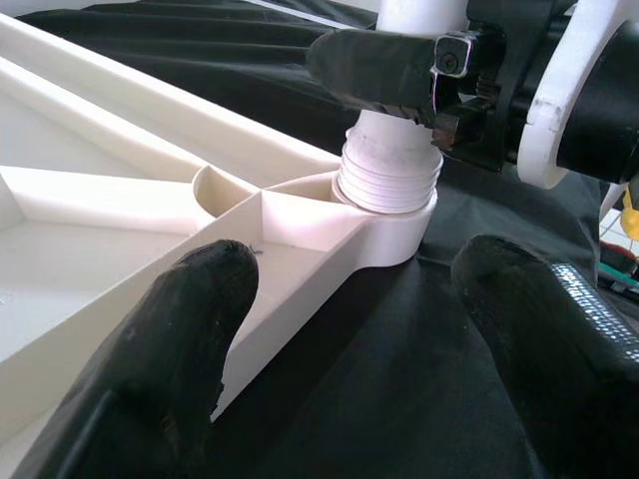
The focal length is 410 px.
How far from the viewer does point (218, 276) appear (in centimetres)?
8.0

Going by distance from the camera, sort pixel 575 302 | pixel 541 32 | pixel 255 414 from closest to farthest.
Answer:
pixel 575 302 < pixel 541 32 < pixel 255 414

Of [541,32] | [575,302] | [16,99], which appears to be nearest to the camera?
[575,302]

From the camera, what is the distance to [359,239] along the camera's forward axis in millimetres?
215

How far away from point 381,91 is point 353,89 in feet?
0.04

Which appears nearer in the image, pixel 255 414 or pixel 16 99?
pixel 255 414

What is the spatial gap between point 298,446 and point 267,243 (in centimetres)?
10.0

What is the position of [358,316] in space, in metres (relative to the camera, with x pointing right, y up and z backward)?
(0.018, -0.041, -0.213)

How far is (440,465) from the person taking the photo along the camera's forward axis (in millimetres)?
161

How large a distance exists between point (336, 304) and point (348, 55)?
0.12 metres

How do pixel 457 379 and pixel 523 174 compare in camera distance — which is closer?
pixel 523 174

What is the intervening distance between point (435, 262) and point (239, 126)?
14.9 cm

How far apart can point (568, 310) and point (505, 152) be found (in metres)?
0.08

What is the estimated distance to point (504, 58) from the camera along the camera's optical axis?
117 millimetres

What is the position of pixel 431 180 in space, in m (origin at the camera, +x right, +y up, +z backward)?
(0.055, 0.030, -0.209)

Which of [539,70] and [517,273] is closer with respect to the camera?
[517,273]

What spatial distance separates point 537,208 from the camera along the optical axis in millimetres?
308

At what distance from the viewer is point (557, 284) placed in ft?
0.22

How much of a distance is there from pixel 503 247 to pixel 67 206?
0.748 ft

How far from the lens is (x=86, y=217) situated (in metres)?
0.23

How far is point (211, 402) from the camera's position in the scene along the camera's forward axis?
74mm

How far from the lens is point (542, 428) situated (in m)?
0.07

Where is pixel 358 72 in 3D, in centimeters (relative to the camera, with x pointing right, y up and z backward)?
(1.2, 5.8, -14.3)
